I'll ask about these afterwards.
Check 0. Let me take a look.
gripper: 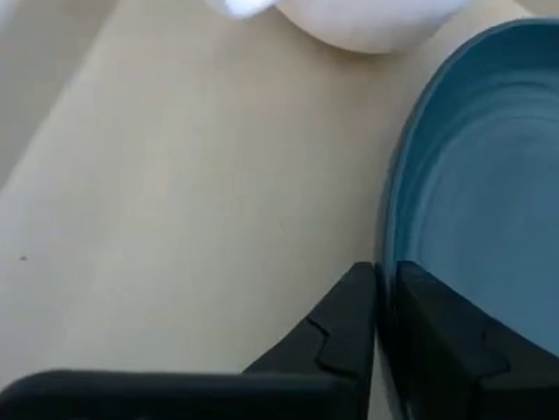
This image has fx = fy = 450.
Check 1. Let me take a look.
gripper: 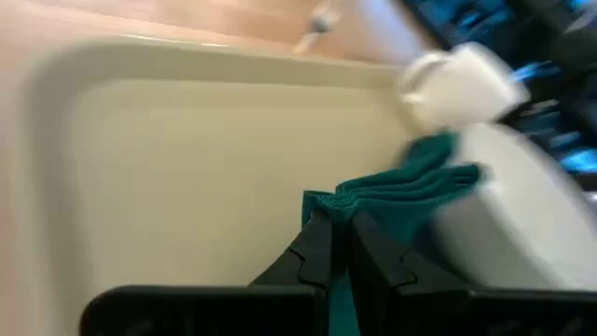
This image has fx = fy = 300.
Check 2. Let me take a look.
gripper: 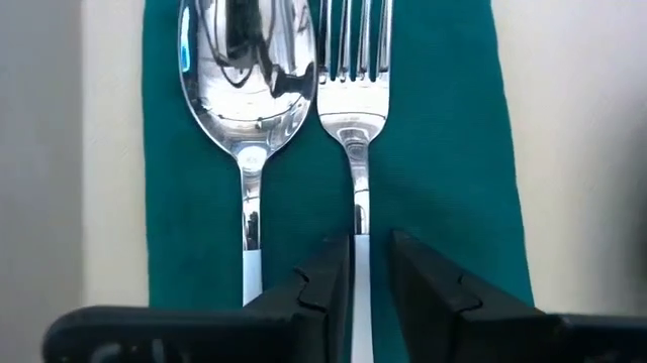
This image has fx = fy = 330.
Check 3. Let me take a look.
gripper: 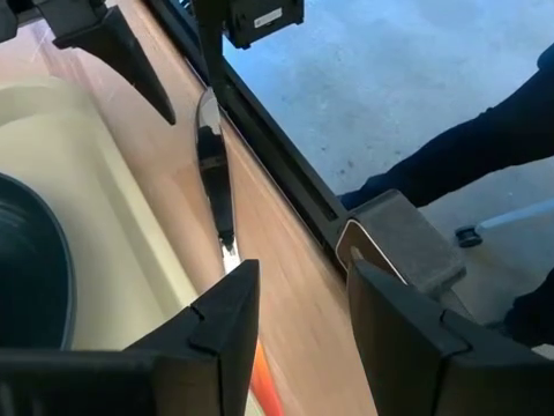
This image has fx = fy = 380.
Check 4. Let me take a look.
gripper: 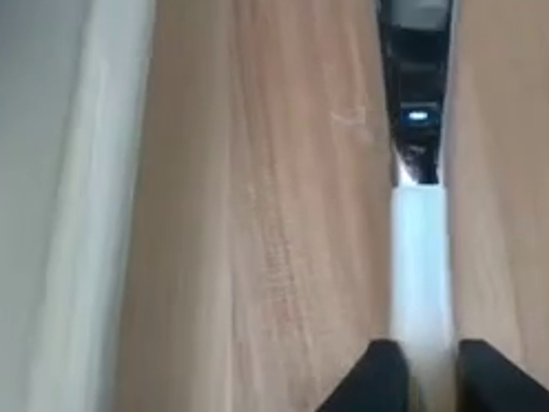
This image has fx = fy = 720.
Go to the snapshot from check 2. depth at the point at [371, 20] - 10.7 cm
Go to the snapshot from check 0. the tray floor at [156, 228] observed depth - 12.5 cm
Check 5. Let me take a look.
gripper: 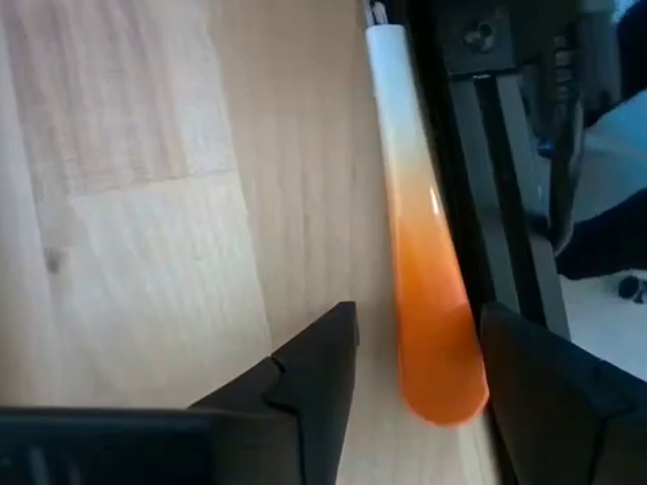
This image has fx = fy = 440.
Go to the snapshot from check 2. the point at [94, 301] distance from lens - 9.7 cm
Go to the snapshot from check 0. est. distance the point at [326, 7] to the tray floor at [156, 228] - 8.2 cm
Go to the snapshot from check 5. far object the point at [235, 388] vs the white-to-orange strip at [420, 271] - The white-to-orange strip at [420, 271]
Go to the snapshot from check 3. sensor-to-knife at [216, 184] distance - 23.5 cm
